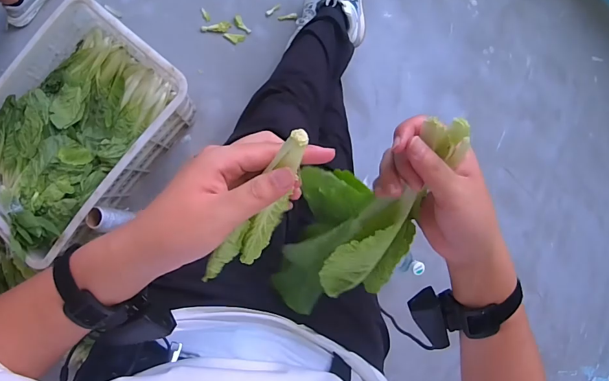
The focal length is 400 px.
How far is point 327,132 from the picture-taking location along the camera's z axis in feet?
2.521

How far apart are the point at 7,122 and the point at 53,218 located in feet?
0.844

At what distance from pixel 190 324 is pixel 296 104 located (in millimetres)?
410

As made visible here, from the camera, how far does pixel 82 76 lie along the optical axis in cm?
80.6

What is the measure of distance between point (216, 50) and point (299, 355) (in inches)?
34.25

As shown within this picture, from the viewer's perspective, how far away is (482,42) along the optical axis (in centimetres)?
120.8

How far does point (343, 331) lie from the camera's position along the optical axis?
0.518 meters

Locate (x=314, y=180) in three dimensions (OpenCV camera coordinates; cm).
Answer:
(1.1, -1.1, 43.9)

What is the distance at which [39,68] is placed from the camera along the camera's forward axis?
2.469 ft

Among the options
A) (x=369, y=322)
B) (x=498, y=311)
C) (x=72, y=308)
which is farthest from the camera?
(x=369, y=322)

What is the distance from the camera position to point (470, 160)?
0.310 metres

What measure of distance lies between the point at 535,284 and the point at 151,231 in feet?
4.574

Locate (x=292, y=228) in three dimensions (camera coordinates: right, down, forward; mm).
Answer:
(-18, 59, 621)

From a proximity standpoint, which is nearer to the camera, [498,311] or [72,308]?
[72,308]

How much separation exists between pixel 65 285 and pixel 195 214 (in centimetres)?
12.7

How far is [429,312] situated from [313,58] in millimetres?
614

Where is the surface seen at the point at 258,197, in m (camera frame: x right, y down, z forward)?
(-0.030, 0.005, 0.264)

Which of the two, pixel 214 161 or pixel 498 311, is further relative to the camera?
pixel 498 311

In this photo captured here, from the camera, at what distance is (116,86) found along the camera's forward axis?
0.842 metres

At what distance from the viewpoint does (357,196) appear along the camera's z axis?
0.400 meters

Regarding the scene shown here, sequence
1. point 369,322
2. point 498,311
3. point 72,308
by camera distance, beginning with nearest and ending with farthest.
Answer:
point 72,308 < point 498,311 < point 369,322

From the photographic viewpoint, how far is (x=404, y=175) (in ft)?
1.042
